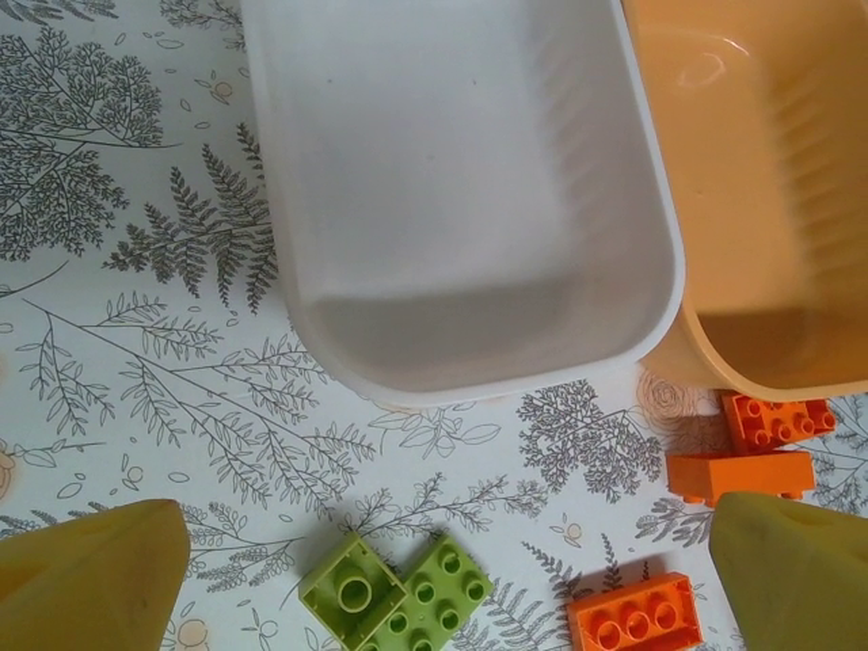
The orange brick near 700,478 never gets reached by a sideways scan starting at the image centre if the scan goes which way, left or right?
Left.

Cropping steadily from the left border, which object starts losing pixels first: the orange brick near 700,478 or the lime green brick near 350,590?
The lime green brick.

